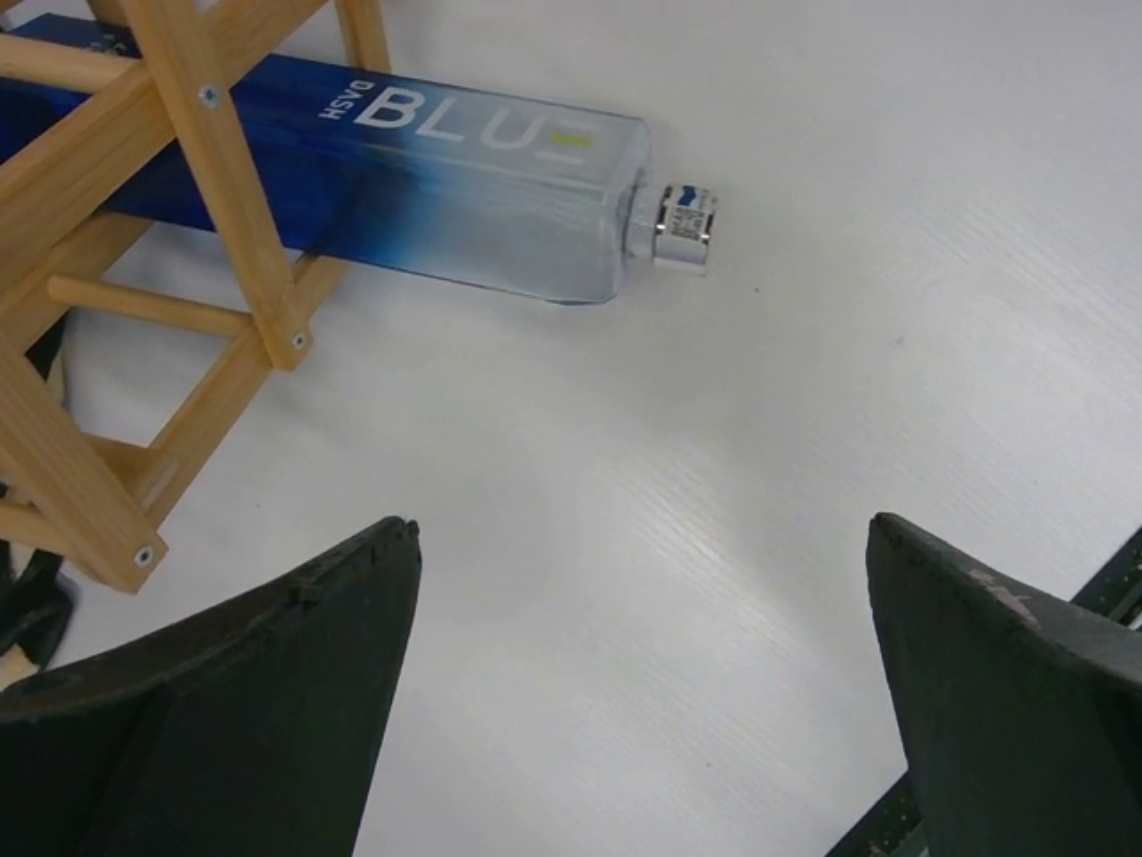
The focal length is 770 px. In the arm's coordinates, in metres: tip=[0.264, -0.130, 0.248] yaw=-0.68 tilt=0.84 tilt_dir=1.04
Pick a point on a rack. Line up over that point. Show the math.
Rack: pixel (15, 411)
Spot straight below the gripper: (718, 442)
Error right in the picture ≈ -0.169 m
Error up in the picture ≈ 0.021 m
Picture right, in the arm's axes = (cos(yaw), sin(yaw)) = (cos(-0.68), sin(-0.68)) = (0.778, -0.629)
Picture up, in the arm's axes = (-sin(yaw), cos(yaw)) = (0.629, 0.778)
Move = error right × picture right + error up × picture up = -0.169 × (0.778, -0.629) + 0.021 × (0.629, 0.778) = (-0.118, 0.123) m
New position = tip + move = (0.264, -0.130) + (-0.118, 0.123) = (0.146, -0.007) m
Length of the move = √((-0.118)² + 0.123²) = 0.170 m
Lined up already (within 0.02 m)? 0.170 ≥ 0.02, so no
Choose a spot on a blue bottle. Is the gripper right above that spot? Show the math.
Blue bottle: pixel (418, 179)
Spot straight below the gripper: (718, 442)
Error right in the picture ≈ -0.106 m
Error up in the picture ≈ 0.105 m
Picture right, in the arm's axes = (cos(yaw), sin(yaw)) = (cos(-0.68), sin(-0.68)) = (0.778, -0.629)
Picture up, in the arm's axes = (-sin(yaw), cos(yaw)) = (0.629, 0.778)
Move = error right × picture right + error up × picture up = -0.106 × (0.778, -0.629) + 0.105 × (0.629, 0.778) = (-0.016, 0.148) m
New position = tip + move = (0.264, -0.130) + (-0.016, 0.148) = (0.248, 0.018) m
Length of the move = √((-0.016)² + 0.148²) = 0.149 m
Lined up (within 0.02 m)? 0.149 ≥ 0.02, so no
